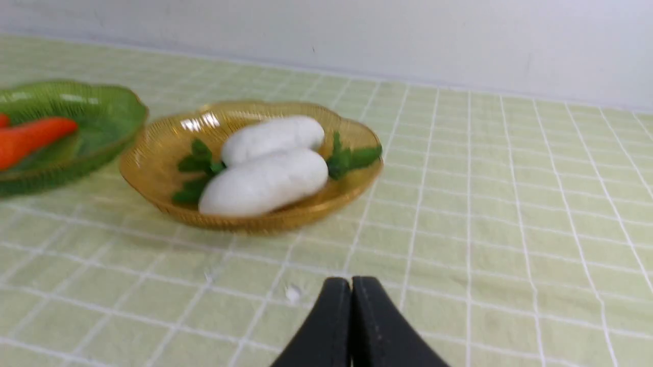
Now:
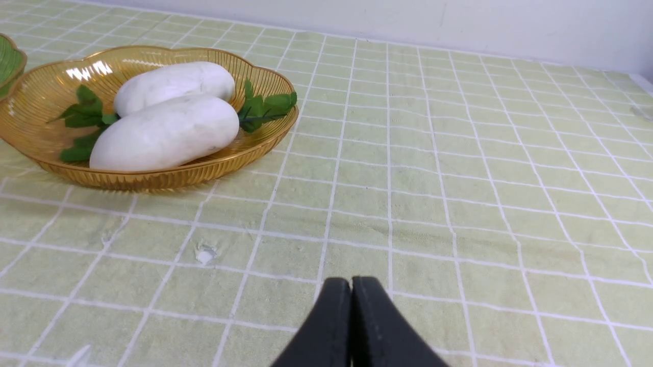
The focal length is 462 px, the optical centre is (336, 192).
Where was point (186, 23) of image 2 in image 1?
[281, 75]
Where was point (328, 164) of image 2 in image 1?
[408, 212]
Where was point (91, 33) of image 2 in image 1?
[199, 85]
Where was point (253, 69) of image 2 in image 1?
[341, 122]
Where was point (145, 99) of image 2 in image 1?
[248, 151]
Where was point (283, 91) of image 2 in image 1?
[369, 143]
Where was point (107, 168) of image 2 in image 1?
[214, 213]
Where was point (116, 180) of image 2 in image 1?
[221, 222]
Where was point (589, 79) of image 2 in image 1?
out of view
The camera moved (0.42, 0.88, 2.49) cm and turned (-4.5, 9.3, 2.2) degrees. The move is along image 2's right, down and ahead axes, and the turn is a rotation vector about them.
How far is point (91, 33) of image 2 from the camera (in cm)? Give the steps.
In image 1: (199, 85)
Lens distortion: small
With the camera's turn undone = (199, 85) rotated by (4.5, -9.3, -2.2) degrees = (103, 45)
Disparity in x = 103 − 91 = 12 px
Pixels from centre = 103 − 336 = -233 px
Depth = (focal length × move right − pixels from centre × move ahead) ÷ disparity = (462 × 0.42 − (-233) × 2.49) ÷ 12 = (194.04 − (-580.17)) ÷ 12 = 774.21 ÷ 12 = 64.5 cm
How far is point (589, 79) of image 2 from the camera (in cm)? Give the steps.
In image 1: out of view, so can't triangulate
Depth ≈ 69.3 cm
